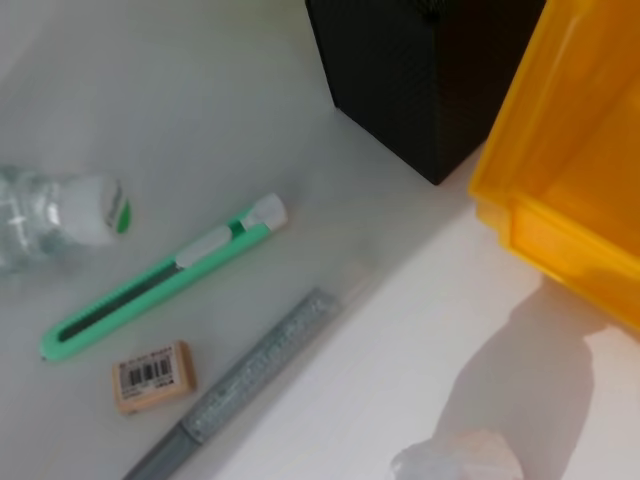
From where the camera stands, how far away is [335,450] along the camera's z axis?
24.0 cm

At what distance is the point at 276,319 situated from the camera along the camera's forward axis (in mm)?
266

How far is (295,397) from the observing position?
0.250 metres

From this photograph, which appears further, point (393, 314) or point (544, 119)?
point (393, 314)

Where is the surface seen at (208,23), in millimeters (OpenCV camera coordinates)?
(-66, -122, 341)

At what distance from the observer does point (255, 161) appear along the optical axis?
0.986 feet

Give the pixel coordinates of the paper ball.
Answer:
(454, 461)

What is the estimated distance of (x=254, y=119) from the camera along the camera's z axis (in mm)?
311

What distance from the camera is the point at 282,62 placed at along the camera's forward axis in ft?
1.055

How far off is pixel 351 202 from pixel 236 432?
0.371 ft

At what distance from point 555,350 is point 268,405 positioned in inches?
4.61

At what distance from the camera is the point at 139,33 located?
347 mm

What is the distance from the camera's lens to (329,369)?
252mm

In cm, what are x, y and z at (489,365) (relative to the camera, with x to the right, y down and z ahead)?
(6.5, 4.9, 24.2)

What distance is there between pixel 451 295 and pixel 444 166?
0.186 ft

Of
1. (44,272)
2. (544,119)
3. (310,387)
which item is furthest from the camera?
(44,272)

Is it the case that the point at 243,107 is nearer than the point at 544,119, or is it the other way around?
the point at 544,119

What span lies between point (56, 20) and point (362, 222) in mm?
231
